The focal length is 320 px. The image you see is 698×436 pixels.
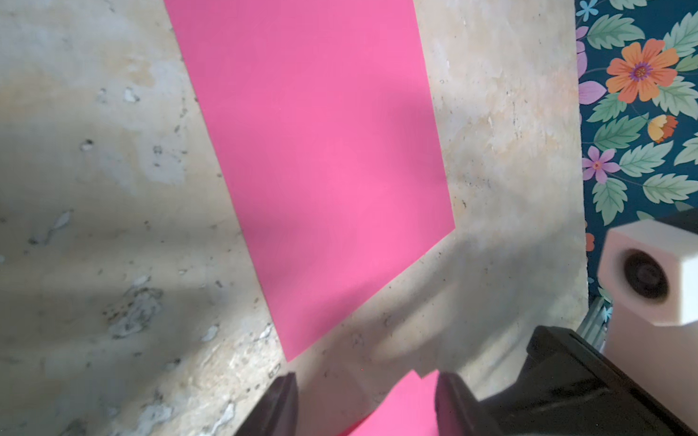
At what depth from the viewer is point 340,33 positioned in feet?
0.512

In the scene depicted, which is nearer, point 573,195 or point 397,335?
point 397,335

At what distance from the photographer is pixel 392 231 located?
182 mm

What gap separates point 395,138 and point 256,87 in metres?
0.085

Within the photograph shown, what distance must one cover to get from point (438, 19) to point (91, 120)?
20.5cm

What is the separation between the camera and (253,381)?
0.130 m

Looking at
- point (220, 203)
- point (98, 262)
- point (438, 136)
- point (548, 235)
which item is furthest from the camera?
point (548, 235)

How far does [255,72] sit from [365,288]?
108mm

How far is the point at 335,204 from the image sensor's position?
0.155m

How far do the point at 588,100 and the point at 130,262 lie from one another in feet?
2.293

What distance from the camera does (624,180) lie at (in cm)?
52.1

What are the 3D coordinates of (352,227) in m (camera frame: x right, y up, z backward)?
(0.002, -0.005, -0.162)

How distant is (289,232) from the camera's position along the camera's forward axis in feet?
0.456

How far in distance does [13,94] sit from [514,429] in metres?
0.192

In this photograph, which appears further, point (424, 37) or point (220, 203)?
point (424, 37)

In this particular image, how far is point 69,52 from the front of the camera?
0.094 meters

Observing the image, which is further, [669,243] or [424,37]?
[424,37]

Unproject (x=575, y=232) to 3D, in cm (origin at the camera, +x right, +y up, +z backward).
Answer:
(34.1, -2.0, -44.9)

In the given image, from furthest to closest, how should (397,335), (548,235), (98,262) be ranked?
(548,235) → (397,335) → (98,262)

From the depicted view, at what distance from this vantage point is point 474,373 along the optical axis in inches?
9.67

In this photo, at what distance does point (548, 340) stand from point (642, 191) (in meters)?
0.530

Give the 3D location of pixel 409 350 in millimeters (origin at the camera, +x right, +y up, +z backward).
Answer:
(38, -75, -192)

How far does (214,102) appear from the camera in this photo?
11.8 cm
